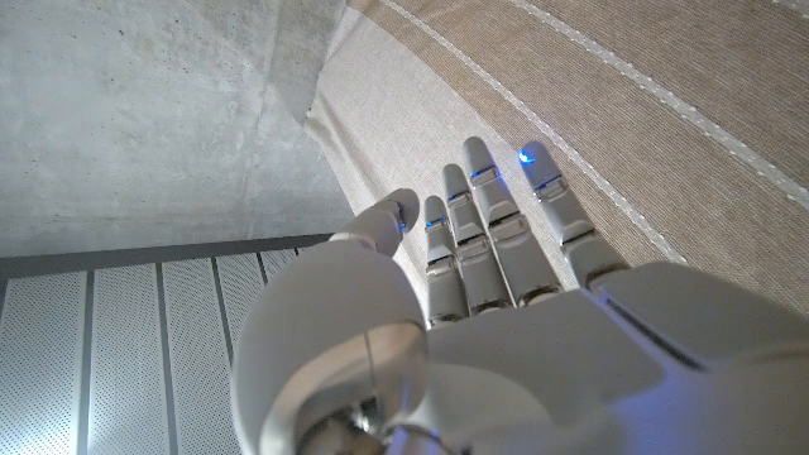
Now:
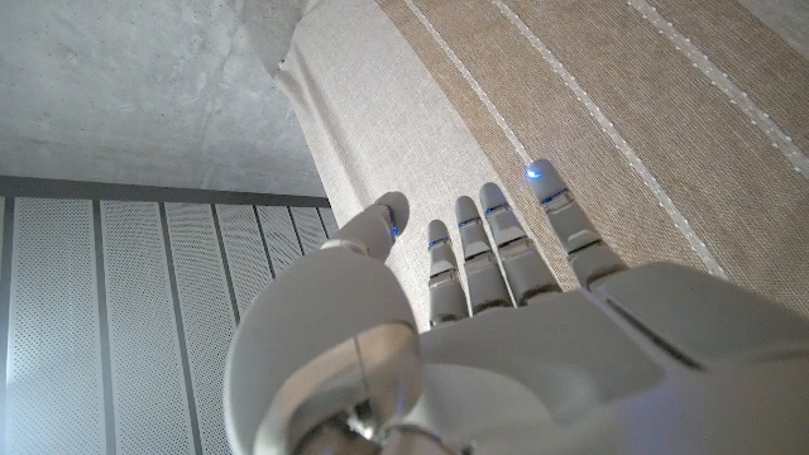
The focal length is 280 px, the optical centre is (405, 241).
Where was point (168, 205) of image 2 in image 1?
[219, 259]
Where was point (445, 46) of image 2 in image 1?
[470, 61]
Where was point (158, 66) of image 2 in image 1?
[202, 135]
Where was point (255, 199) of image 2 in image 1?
[296, 242]
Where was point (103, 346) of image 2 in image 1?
[168, 403]
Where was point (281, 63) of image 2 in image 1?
[308, 112]
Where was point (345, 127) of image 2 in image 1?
[374, 161]
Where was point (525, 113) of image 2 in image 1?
[573, 114]
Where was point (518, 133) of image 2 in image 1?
[569, 138]
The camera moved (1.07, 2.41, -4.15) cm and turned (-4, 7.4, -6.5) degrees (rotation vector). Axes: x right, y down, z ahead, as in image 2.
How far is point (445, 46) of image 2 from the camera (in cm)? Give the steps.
In image 1: (470, 61)
Lens distortion: small, but non-square pixels can throw off triangulation
Depth by eye ~ 55.3 cm
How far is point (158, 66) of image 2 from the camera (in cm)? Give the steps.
In image 1: (202, 135)
Lens distortion: small, but non-square pixels can throw off triangulation
Depth by eye ~ 82.8 cm
